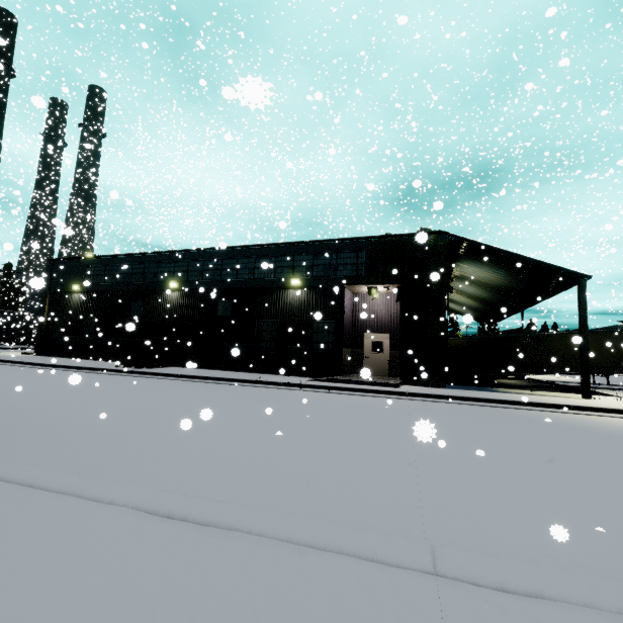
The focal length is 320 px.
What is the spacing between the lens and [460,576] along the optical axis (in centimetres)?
216

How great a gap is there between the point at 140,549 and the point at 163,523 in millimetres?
368

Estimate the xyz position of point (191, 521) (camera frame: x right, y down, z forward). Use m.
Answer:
(-1.00, 1.76, 2.68)

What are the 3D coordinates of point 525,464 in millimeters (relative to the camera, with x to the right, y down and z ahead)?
(3646, 2616, 5487)

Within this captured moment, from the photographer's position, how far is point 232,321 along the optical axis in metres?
19.6

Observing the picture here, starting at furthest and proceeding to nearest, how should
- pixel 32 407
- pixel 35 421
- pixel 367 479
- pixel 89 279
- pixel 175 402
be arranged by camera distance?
pixel 89 279
pixel 175 402
pixel 32 407
pixel 35 421
pixel 367 479

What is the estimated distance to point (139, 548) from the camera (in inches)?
90.5

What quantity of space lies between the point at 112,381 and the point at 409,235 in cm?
1585

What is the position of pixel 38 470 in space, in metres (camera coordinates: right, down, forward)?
(-2.94, 1.72, 3.47)

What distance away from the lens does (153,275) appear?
75.8 feet

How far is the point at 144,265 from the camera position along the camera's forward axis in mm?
23510

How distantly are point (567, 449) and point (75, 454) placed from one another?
9055 mm

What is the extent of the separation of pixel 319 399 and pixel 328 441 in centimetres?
545

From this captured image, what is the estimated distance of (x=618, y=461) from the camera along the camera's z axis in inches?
233

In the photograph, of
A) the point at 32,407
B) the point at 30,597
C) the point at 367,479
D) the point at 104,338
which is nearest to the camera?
the point at 30,597

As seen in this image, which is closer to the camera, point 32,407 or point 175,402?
point 32,407

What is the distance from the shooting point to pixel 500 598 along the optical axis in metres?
1.99

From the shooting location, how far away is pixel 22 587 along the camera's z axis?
189cm

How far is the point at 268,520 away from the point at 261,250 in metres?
18.6

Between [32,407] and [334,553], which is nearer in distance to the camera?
[334,553]

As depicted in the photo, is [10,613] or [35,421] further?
[35,421]

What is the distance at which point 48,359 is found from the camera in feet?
72.9

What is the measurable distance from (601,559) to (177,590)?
11.7ft
